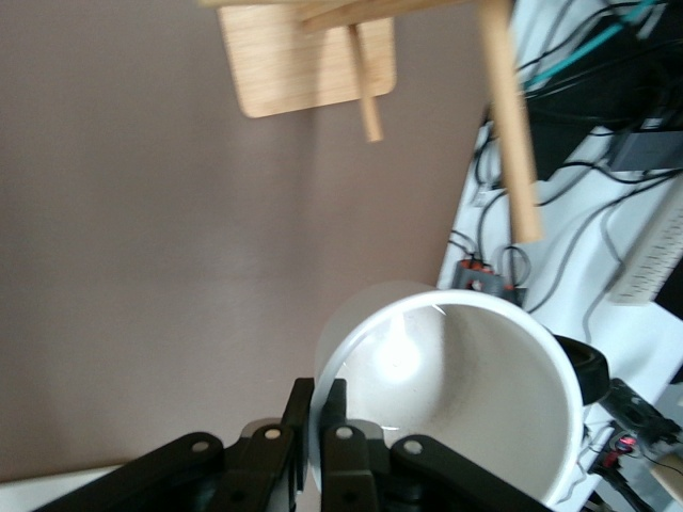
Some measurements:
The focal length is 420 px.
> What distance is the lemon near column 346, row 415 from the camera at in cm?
Not in this picture.
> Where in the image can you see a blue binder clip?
No blue binder clip in this image.
> Give the pixel coordinates of the cup.
column 459, row 415
> depth from camera for pixel column 351, row 341
(in cm)
14.0 centimeters.
